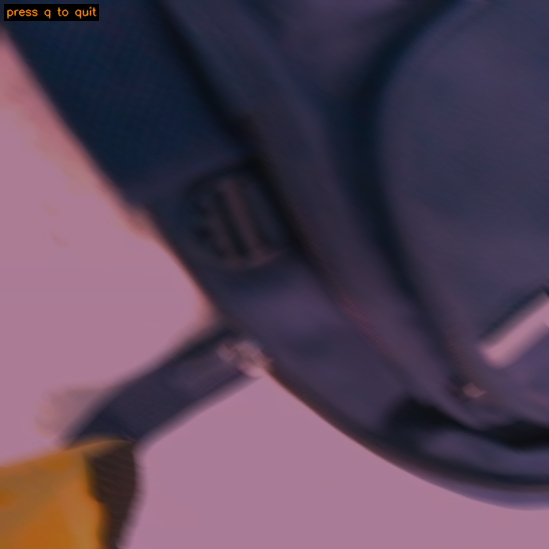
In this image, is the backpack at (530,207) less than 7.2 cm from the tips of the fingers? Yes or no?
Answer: no
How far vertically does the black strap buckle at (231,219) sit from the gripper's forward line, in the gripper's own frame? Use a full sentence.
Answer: In end-effector coordinates, the vertical delta from the gripper's pointing axis to the black strap buckle at (231,219) is 2.1 cm up.
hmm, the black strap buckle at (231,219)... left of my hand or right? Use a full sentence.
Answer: For alignment with the black strap buckle at (231,219), the direction of travel is left.
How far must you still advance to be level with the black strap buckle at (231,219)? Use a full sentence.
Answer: The forward offset of the black strap buckle at (231,219) from the gripper's fingertips along the gripper's pointing direction is 8.7 cm.
